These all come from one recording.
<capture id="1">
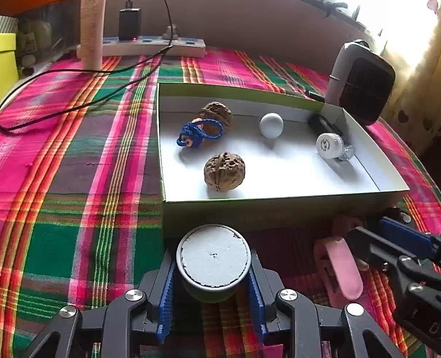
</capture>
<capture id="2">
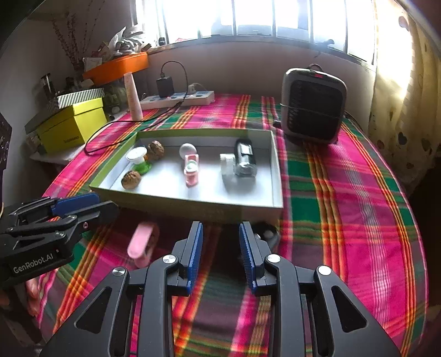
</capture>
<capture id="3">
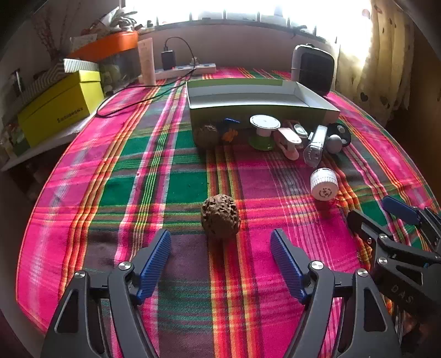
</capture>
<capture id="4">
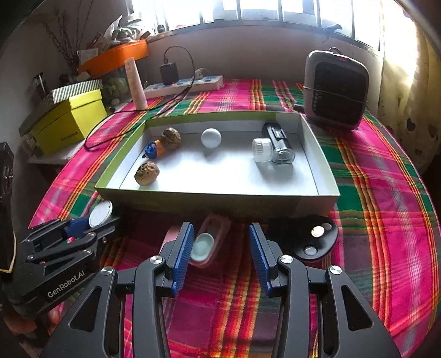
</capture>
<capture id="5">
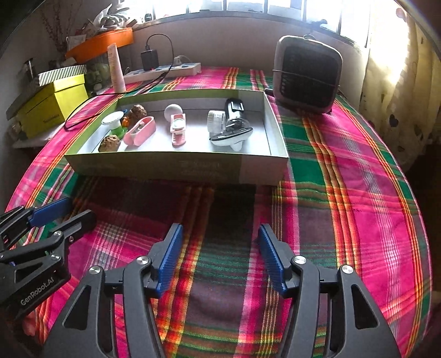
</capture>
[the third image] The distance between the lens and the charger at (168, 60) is 0.417 metres.
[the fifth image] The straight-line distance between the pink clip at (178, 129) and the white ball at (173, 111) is 0.053 metres.
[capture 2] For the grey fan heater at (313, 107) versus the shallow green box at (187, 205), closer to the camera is the shallow green box.
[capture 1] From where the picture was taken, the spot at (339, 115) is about 0.272 metres away.
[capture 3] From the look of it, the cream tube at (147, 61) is 0.322 metres from the camera.
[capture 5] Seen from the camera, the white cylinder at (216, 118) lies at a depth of 0.181 metres.
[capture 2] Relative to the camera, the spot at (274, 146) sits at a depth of 0.213 metres.
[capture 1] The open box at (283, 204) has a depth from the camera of 0.127 metres.
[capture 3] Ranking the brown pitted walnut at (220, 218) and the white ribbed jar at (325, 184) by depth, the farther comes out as the white ribbed jar.
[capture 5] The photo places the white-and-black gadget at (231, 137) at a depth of 0.174 metres.
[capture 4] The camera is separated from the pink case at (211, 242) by 0.119 metres.
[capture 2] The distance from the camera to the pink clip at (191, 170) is 0.208 metres.
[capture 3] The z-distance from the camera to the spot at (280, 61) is 0.560 metres.
